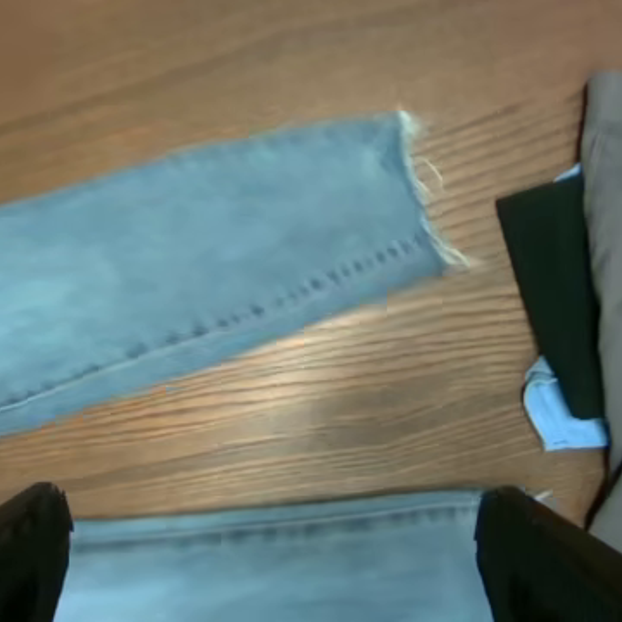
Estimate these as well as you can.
How far do I shift left or right to line up with the dark cloth at (x=543, y=225)? Answer: right: 181 mm
Approach-axis distance from fingertips to the dark cloth at (x=543, y=225), please. Answer: 294 mm
